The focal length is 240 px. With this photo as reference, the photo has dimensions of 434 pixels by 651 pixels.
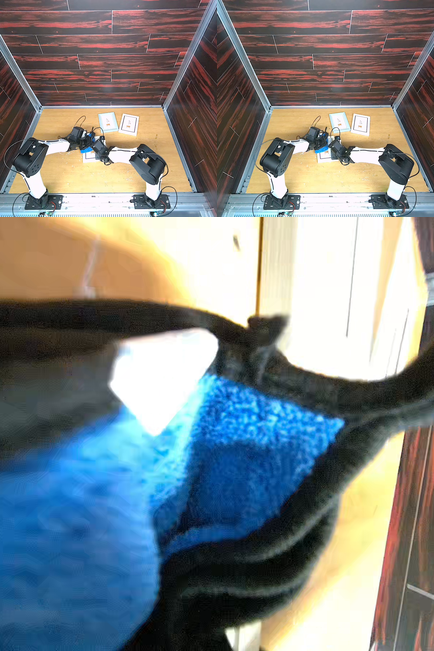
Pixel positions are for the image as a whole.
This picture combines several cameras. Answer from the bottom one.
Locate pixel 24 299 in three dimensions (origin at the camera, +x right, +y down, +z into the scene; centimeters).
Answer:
(-5.3, -3.5, 5.7)

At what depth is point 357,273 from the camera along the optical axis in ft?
0.73

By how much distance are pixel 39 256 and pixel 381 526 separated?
0.65 meters

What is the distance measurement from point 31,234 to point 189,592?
4.14 inches

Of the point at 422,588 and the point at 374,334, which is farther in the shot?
the point at 422,588

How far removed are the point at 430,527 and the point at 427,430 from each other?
0.616 ft

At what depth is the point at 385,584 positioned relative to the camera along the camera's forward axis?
0.62m

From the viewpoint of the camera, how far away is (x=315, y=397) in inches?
2.87

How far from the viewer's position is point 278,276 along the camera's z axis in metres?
0.14

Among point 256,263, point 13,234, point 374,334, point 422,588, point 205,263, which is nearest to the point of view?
point 13,234

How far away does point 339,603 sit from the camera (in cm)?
38.4

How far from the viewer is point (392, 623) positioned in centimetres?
60.9

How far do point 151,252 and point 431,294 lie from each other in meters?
0.70

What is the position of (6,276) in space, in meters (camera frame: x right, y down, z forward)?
(-0.055, -0.039, 0.054)

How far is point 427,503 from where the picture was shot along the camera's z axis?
60.0 cm

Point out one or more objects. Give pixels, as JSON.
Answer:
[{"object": "cloth", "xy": [6, 536]}]

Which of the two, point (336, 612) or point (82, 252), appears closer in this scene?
point (82, 252)

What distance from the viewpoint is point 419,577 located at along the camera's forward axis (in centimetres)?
59.5
